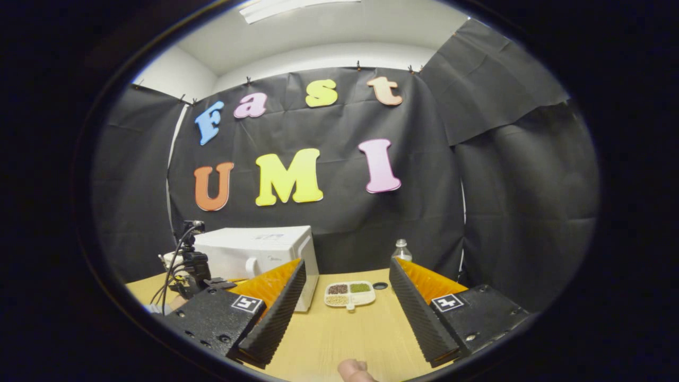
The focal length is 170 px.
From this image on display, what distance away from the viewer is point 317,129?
31.52 inches

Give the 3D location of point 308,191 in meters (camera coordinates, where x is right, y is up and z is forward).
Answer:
(-0.149, 0.013, 0.772)

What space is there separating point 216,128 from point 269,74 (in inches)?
23.03

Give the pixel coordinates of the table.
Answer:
[340,333]

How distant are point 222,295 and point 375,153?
2.640ft

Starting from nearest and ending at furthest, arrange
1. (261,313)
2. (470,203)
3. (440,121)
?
(261,313)
(470,203)
(440,121)

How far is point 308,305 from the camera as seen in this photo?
383mm

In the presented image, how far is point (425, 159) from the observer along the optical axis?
756mm

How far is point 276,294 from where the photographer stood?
84mm

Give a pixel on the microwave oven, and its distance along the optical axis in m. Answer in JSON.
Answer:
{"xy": [266, 254], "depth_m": 0.349}

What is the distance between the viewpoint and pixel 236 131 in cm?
80.3

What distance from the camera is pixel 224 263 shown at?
0.354 meters

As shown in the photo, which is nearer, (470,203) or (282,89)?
(470,203)

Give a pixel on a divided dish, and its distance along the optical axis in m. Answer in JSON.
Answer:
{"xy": [348, 294], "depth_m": 0.464}

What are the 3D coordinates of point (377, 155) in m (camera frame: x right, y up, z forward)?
(0.174, 0.210, 0.774)

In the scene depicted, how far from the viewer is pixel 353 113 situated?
31.52 inches

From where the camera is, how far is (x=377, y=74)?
820 mm

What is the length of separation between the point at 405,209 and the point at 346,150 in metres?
0.420

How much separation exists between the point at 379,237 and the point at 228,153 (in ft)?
3.126

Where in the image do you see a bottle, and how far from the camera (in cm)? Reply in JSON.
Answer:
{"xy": [401, 249], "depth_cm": 43.7}

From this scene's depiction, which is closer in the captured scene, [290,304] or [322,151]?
[290,304]
